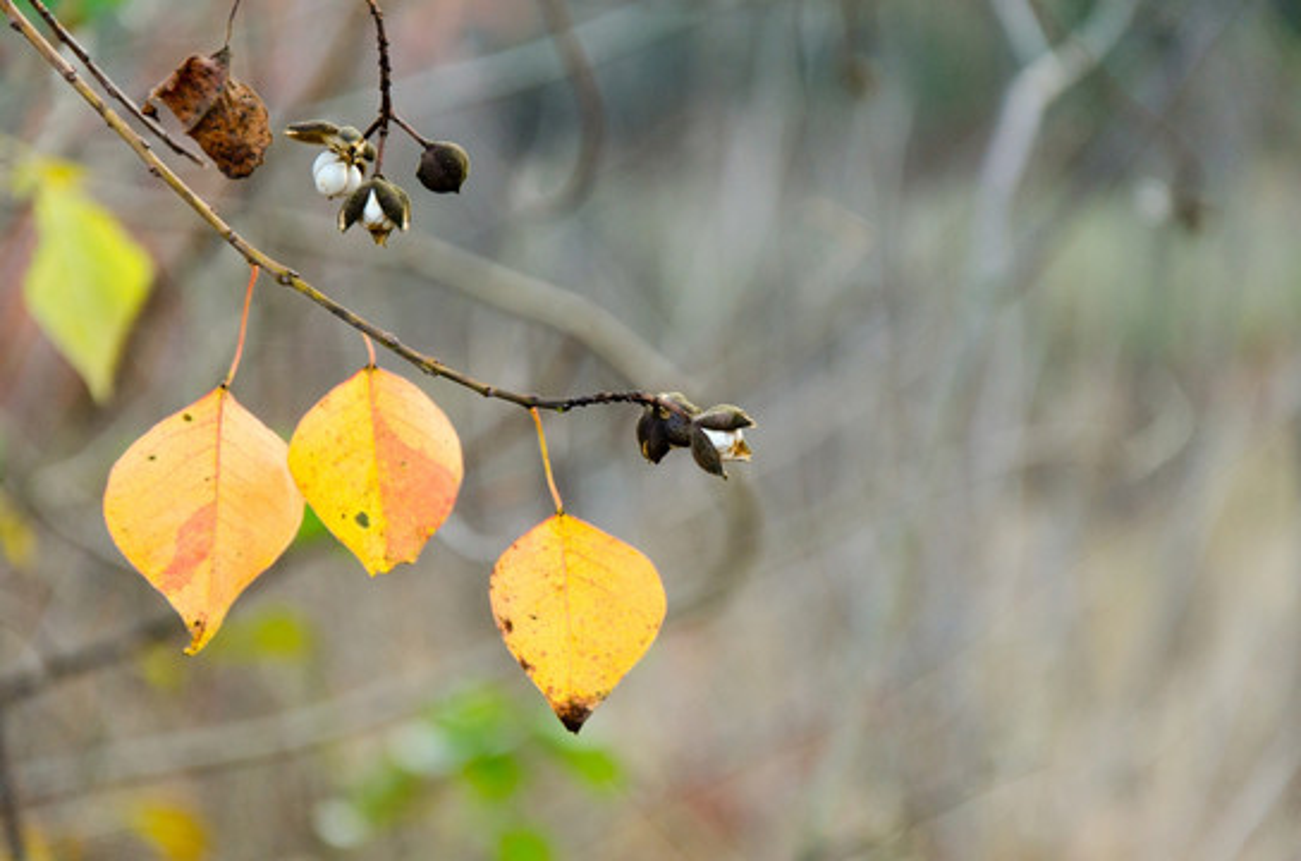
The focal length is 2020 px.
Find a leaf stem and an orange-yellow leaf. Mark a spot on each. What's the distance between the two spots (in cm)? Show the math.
Leaf stem: at (242, 324), depth ~ 39.8 cm
Orange-yellow leaf: at (204, 508), depth ~ 39.4 cm
Offset across the image ~ 3.7 cm
Depth offset = 39.8 - 39.4 = 0.4 cm
Total distance = sqrt(offset across the image**2 + depth offset**2) = sqrt(3.7**2 + 0.4**2) = 3.7 cm
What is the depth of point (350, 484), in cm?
39.0
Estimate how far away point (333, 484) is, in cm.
38.8
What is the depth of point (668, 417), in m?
0.396
